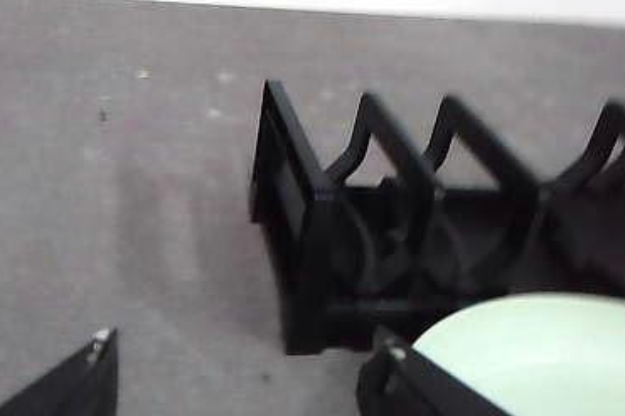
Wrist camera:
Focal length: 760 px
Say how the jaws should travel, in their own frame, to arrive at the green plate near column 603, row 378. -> The end effector reaches the green plate near column 603, row 378 with its fingertips after moving 153 millimetres to the right, 114 millimetres down and 166 millimetres forward.
